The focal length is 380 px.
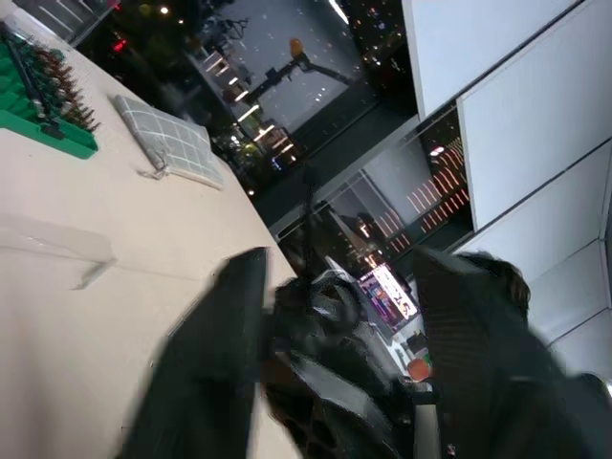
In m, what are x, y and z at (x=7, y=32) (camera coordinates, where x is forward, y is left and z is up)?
(0.331, 0.268, 0.178)

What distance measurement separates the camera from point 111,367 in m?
0.216

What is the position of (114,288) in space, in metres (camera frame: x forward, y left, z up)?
(0.263, 0.136, -0.039)

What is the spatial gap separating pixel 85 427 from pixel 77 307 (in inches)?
2.93

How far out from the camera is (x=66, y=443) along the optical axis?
167 mm

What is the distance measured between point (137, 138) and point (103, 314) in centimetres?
32.5

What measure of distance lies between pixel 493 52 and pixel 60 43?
1.335 metres

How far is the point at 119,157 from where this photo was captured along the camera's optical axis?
41.6 centimetres

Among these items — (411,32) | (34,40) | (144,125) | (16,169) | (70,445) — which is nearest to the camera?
(70,445)

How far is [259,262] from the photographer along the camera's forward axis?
92 mm

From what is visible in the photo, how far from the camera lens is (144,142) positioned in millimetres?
492

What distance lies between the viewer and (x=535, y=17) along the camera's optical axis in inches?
49.02

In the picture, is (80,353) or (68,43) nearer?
(80,353)

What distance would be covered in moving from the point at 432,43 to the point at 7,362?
1.292 meters

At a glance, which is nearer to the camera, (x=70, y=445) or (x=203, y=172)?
(x=70, y=445)

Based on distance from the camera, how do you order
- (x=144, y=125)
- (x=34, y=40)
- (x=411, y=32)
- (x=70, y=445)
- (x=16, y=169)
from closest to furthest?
(x=70, y=445), (x=16, y=169), (x=34, y=40), (x=144, y=125), (x=411, y=32)

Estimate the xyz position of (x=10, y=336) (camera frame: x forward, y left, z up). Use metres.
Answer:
(0.177, 0.142, -0.049)

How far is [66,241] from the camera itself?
0.253 metres

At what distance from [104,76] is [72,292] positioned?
0.437m

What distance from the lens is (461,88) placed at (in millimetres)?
1352

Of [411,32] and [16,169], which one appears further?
[411,32]

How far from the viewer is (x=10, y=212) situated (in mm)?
227

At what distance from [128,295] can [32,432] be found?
0.122 meters
